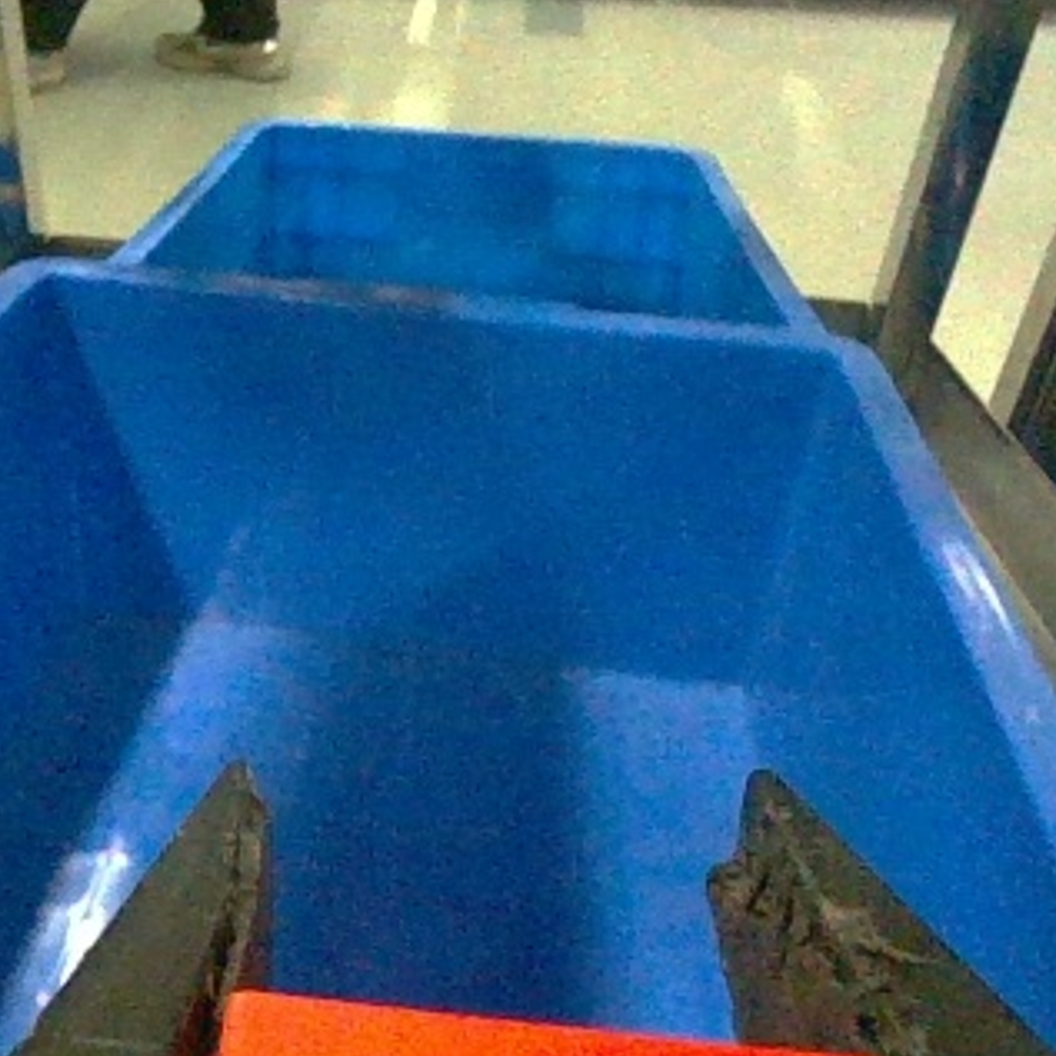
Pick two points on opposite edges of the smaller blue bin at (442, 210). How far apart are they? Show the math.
Real span ≈ 32.8 cm
Endpoints: (191, 186), (765, 241)
Span in pixels = √((765 - 191)² + (241 - 186)²) = 577 px
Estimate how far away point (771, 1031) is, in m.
0.085
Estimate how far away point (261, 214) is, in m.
0.918
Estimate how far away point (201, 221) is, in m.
0.759
